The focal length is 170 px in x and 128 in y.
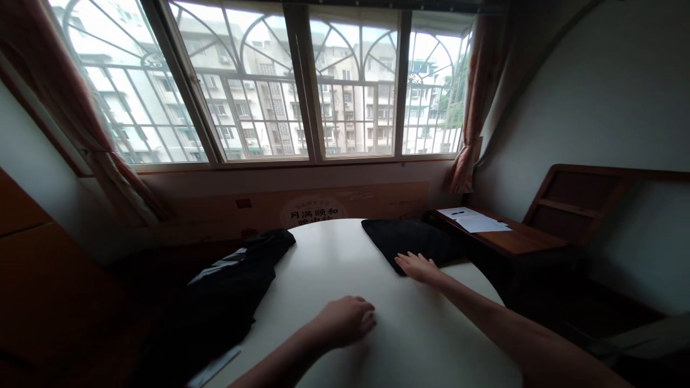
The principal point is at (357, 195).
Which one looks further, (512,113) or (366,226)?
(512,113)

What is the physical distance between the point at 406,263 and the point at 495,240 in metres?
0.95

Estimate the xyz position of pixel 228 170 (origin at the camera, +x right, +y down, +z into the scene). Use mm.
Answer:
(-978, -249, 1305)

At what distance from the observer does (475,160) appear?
1.61 meters

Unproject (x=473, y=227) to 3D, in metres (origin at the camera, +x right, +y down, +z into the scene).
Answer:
(0.831, 0.309, 1.227)

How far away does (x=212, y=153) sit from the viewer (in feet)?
4.04

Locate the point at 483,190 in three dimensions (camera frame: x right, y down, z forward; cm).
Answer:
(119.2, -5.3, 162.9)

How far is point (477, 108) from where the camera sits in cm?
141.8

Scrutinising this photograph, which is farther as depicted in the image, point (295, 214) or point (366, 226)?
point (295, 214)

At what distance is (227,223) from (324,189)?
0.89 meters

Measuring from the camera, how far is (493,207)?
1.53 meters

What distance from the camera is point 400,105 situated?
1.38 m

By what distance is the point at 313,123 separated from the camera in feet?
4.30

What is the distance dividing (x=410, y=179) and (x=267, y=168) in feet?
4.26

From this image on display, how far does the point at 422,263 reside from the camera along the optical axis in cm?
46.5

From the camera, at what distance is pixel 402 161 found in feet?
5.43

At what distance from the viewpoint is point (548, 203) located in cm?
119.1

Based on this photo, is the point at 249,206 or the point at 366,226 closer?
the point at 366,226

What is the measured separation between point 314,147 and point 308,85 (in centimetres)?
54.8

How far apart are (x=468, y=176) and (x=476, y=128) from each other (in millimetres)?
551

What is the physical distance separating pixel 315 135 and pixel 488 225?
1.57 meters
